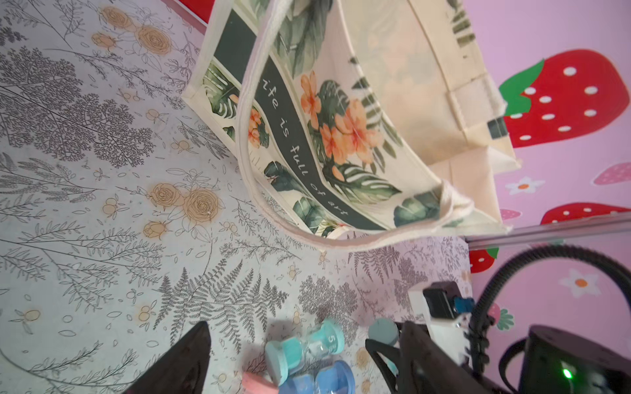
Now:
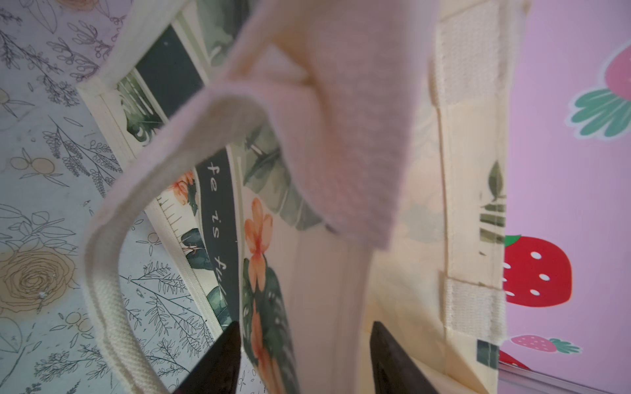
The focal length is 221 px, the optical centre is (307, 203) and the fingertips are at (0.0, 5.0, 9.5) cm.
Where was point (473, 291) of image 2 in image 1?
[469, 88]
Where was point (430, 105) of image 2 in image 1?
out of view
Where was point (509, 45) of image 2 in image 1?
out of view
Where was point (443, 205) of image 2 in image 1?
[427, 41]
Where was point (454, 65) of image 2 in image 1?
out of view
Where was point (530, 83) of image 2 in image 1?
out of view
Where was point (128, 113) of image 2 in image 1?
[211, 98]
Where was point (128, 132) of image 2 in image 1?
[214, 113]
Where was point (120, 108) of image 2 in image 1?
[205, 98]
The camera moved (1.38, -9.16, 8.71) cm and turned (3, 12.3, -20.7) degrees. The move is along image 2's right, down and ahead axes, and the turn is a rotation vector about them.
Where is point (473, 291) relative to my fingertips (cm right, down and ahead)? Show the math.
Same point in image 1: (469, 88)
Lens distortion: small, but non-square pixels can throw off triangulation
Depth ~ 15.9 cm
Right of the camera ~ 12.0 cm
Down from the camera ~ 5.9 cm
Offset = (right, down, depth) - fingertips = (12.0, 5.9, 15.9) - (0.0, 5.0, 9.5) = (12.0, 0.9, 6.4) cm
Between the fingers? no
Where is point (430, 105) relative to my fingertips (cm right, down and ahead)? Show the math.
Same point in image 1: out of view, so can't triangulate
Depth ~ 13.0 cm
Right of the camera ~ 7.2 cm
Down from the camera ~ -5.4 cm
Offset = (right, down, depth) - fingertips = (7.2, -5.4, 13.0) - (0.0, 5.0, 9.5) = (7.2, -10.4, 3.5) cm
Between the fingers? no
